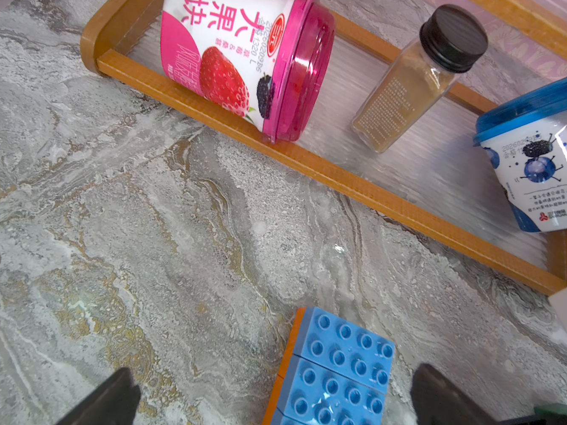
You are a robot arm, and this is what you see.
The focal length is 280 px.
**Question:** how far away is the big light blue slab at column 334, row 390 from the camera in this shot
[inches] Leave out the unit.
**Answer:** 7.0

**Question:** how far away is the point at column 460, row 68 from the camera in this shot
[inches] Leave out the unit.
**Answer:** 7.7

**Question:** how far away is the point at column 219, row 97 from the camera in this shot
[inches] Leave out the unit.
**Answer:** 8.4

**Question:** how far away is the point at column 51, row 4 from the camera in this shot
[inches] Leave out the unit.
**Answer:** 10.0

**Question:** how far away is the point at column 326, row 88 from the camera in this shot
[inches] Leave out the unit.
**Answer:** 11.8

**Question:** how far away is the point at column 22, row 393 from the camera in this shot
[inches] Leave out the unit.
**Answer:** 6.6

